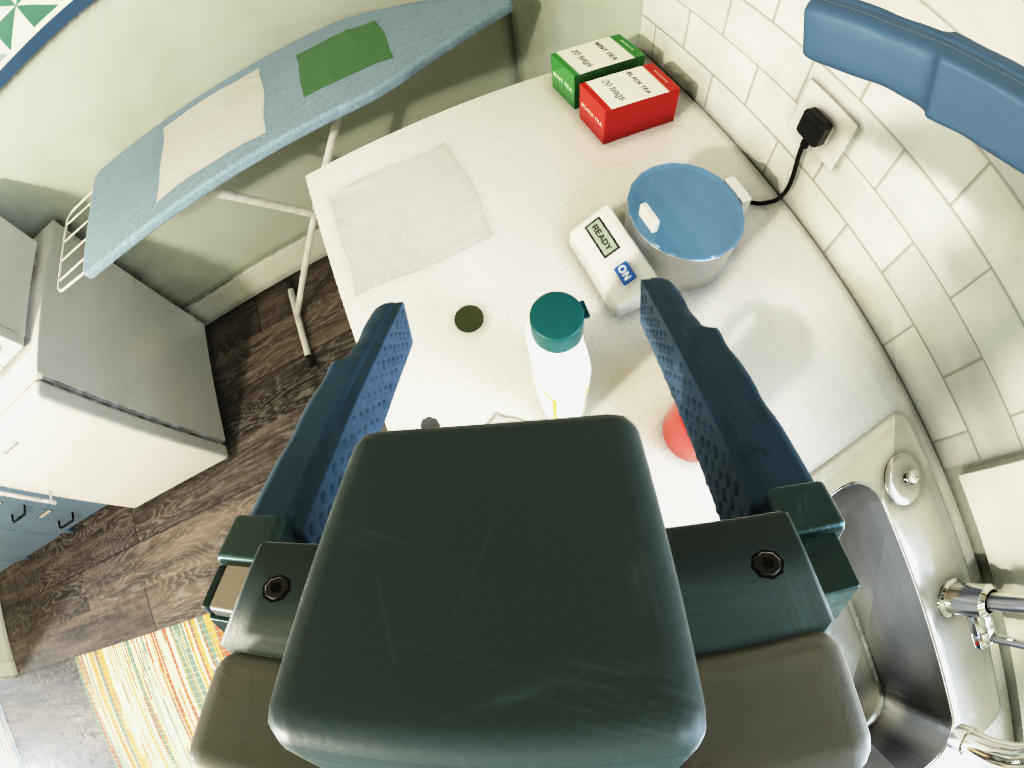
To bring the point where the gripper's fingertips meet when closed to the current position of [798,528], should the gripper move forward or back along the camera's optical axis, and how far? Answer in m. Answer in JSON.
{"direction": "back", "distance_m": 0.099}

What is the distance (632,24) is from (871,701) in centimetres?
122.2

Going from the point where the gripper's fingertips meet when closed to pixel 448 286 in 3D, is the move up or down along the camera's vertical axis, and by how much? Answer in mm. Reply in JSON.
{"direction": "up", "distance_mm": 97}

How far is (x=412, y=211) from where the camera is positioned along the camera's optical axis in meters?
0.642

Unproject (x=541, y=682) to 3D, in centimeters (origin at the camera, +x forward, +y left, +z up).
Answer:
(2.8, -0.2, -2.0)

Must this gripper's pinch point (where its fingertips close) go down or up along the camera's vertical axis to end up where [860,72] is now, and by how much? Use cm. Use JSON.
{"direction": "up", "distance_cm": 5.3}

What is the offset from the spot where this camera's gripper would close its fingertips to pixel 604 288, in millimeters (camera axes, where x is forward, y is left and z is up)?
(383, -103, 85)

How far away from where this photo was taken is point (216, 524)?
1.472 metres

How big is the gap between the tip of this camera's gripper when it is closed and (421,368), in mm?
422

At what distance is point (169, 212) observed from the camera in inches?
30.43

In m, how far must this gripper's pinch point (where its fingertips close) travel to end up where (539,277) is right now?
0.440

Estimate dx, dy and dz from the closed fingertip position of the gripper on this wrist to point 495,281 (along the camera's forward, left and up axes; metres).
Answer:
(0.431, 0.024, 0.102)

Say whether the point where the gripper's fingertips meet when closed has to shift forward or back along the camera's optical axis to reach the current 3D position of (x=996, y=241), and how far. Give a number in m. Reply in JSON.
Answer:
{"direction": "forward", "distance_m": 0.120}

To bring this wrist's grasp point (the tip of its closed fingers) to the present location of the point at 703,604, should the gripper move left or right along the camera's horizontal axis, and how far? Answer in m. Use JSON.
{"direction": "right", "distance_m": 0.019}

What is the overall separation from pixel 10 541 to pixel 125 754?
1054 mm

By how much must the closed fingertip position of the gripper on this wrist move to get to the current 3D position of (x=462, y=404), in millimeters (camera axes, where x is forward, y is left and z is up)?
(390, 60, -49)

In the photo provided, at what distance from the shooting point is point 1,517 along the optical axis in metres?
1.062

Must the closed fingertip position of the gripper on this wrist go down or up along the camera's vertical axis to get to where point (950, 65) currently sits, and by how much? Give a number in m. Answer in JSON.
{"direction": "up", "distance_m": 0.045}

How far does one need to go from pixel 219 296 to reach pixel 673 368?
1910 millimetres

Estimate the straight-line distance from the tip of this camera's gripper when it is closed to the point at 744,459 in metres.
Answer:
0.099
